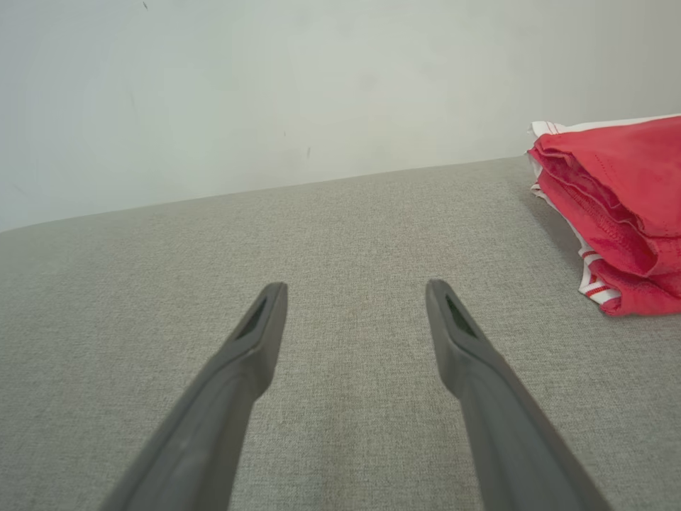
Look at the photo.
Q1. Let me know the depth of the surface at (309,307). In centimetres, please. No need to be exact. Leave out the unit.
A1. 24

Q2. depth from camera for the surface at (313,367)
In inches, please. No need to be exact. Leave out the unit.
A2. 8

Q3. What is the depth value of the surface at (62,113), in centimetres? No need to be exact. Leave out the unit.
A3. 63

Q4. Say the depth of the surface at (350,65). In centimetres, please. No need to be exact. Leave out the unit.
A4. 55

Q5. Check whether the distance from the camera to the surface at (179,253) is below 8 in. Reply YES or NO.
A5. NO

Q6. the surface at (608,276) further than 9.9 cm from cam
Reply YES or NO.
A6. YES

